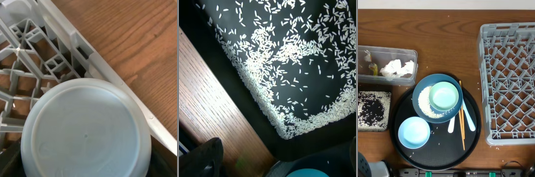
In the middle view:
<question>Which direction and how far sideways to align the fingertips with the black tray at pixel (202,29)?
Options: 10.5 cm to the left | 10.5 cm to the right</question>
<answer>10.5 cm to the left</answer>
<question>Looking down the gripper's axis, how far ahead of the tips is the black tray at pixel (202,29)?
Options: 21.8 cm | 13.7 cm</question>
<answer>13.7 cm</answer>
